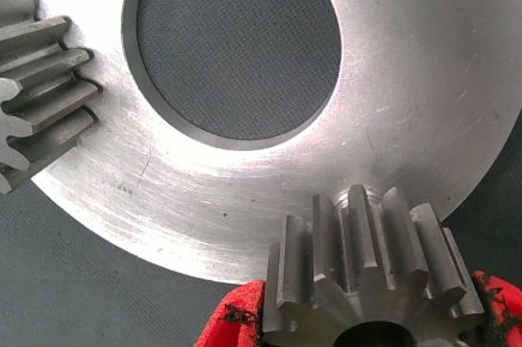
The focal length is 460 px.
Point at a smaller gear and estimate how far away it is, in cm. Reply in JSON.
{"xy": [371, 333], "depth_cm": 9.1}
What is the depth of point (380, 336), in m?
0.09
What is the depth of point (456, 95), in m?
0.11
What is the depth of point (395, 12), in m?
0.10
